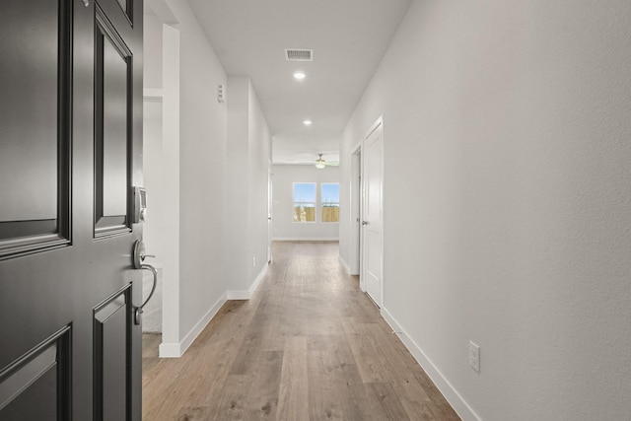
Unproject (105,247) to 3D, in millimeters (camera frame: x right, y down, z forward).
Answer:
(-526, 94, 884)

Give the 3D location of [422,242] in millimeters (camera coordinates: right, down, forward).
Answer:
(730, 215, 2414)

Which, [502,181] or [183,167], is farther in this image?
[183,167]

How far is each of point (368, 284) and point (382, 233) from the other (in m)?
1.12

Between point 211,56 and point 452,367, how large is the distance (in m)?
3.28

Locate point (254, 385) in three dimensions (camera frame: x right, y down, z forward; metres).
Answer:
(-0.36, 1.04, 2.10)

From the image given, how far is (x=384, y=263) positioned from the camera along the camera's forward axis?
11.6 ft

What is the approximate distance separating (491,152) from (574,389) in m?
0.93

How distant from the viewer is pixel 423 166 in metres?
2.42

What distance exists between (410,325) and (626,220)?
1941mm

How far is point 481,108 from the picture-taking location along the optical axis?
5.39 ft

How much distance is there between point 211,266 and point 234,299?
92 cm

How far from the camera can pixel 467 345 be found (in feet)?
5.73

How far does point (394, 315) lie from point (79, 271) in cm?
279

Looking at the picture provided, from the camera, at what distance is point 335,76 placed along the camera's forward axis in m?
4.20

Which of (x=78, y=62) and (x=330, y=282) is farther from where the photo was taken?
(x=330, y=282)

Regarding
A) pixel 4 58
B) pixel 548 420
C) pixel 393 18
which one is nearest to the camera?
pixel 4 58

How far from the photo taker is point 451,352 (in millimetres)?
1937

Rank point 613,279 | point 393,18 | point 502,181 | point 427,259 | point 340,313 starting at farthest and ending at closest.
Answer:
point 340,313, point 393,18, point 427,259, point 502,181, point 613,279

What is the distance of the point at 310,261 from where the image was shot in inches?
288

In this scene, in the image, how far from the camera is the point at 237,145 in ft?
13.6

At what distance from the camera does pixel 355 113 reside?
5469 mm

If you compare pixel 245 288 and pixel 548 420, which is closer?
pixel 548 420
